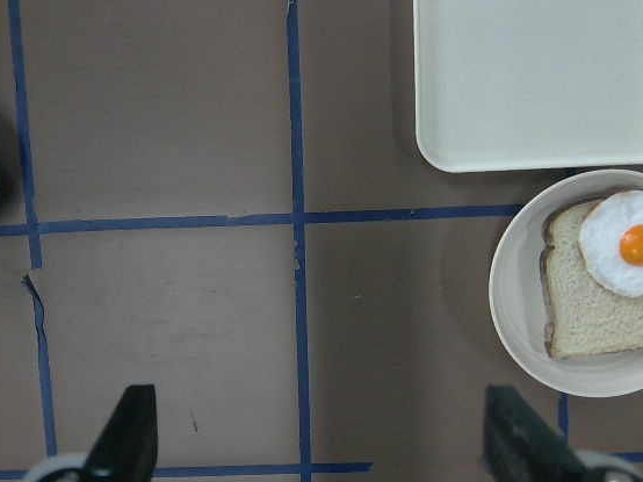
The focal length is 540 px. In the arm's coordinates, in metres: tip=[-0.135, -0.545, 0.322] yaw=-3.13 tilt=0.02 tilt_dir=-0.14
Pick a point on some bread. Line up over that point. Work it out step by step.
Bread: pixel (592, 319)
Where the gripper would land: (296, 231)
Gap right in the image ≈ 0.257 m
Gap up in the image ≈ -0.078 m
Image right, in the arm's axes = (cos(yaw), sin(yaw)) = (cos(-3.13), sin(-3.13)) = (-1.000, -0.012)
Image up, in the arm's axes = (-sin(yaw), cos(yaw)) = (0.012, -1.000)
Move = gap right × image right + gap up × image up = 0.257 × (-1.000, -0.012) + (-0.078) × (0.012, -1.000) = (-0.258, 0.075) m
Target = tip + move = (-0.135, -0.545) + (-0.258, 0.075) = (-0.393, -0.470) m
Length of the move = √((-0.258)² + 0.075²) = 0.269 m
Already lined up (within 0.02 m)? 0.269 ≥ 0.02, so no
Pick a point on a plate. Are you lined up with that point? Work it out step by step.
Plate: pixel (613, 374)
Where the gripper would land: (296, 231)
Gap right in the image ≈ 0.282 m
Gap up in the image ≈ -0.130 m
Image right, in the arm's axes = (cos(yaw), sin(yaw)) = (cos(-3.13), sin(-3.13)) = (-1.000, -0.012)
Image up, in the arm's axes = (-sin(yaw), cos(yaw)) = (0.012, -1.000)
Move = gap right × image right + gap up × image up = 0.282 × (-1.000, -0.012) + (-0.130) × (0.012, -1.000) = (-0.284, 0.127) m
Target = tip + move = (-0.135, -0.545) + (-0.284, 0.127) = (-0.419, -0.418) m
Length of the move = √((-0.284)² + 0.127²) = 0.311 m
Lined up (within 0.02 m)? 0.311 ≥ 0.02, so no
